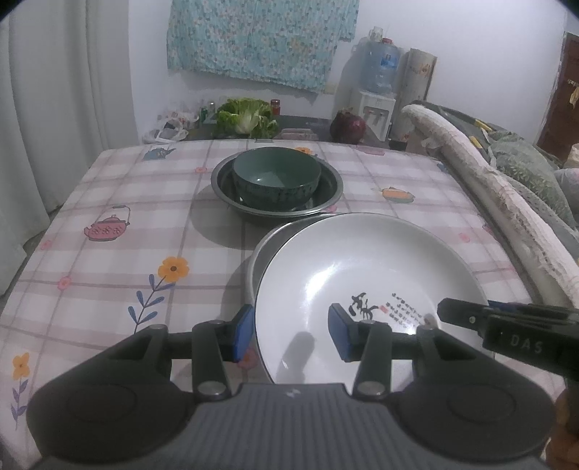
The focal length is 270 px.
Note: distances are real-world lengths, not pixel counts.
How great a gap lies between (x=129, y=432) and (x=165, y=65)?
90.22 inches

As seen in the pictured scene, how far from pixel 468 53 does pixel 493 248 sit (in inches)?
89.04

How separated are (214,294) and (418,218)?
320 mm

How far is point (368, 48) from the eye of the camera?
1.492m

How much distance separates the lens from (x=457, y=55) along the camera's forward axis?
147.3 centimetres

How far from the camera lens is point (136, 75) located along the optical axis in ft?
3.997

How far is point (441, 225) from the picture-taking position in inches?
15.20

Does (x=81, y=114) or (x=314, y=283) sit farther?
(x=81, y=114)

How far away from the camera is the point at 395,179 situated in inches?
18.77

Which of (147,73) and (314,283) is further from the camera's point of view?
(147,73)

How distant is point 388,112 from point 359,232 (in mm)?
1932

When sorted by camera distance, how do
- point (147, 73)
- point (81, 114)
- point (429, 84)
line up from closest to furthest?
point (81, 114), point (147, 73), point (429, 84)

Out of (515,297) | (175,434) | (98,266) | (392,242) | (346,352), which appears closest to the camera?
(175,434)

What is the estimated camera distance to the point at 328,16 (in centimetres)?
140.8

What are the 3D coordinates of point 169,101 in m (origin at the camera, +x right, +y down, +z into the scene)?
(-0.991, -1.172, 1.791)

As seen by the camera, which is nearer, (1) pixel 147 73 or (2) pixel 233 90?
(1) pixel 147 73

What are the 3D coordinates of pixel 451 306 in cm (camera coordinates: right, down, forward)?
(11.3, 4.3, 16.4)

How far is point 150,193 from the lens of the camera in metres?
0.372

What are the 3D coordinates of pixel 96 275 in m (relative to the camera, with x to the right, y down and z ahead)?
(-0.229, 0.034, 0.255)

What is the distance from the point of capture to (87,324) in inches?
8.26

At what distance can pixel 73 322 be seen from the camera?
20.7 cm

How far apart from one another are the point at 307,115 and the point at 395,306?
2127 millimetres

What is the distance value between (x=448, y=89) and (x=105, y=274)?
2469 millimetres
